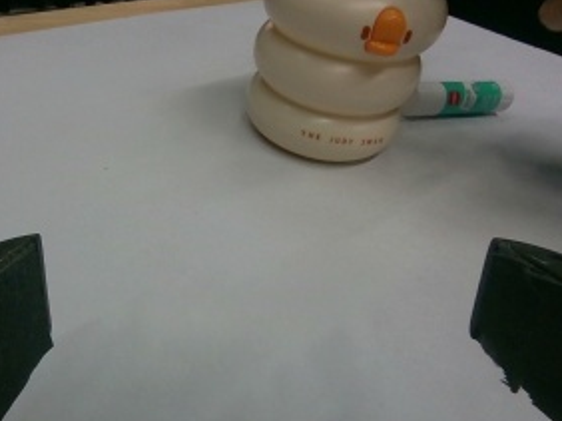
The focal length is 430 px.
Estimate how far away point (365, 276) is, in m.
0.210
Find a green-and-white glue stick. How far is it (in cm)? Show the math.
Location: (465, 96)
Edge pixels: (458, 82), (458, 116)
Size in pixels = 116 - 82 = 34 px
Actual size ≈ 2.6 cm
Distance = focal length × actual size / size in pixels = 430 × 2.6 / 34 = 32.9 cm
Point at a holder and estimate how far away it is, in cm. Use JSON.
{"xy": [339, 86], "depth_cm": 23.4}
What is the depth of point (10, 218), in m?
0.209
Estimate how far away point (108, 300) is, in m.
0.182
